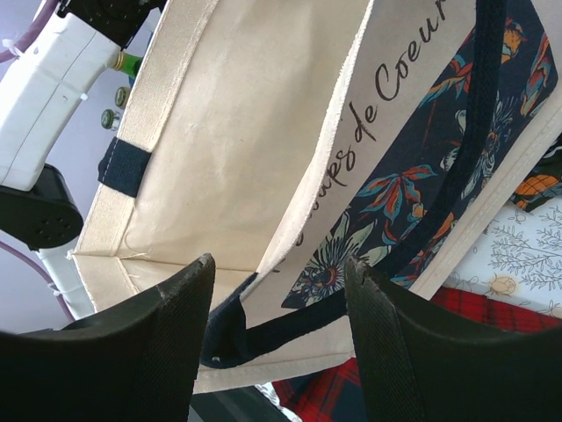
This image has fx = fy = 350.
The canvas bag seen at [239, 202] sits 32.1 centimeters from the camera.
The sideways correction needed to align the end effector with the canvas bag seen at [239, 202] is 3.8 centimeters left.
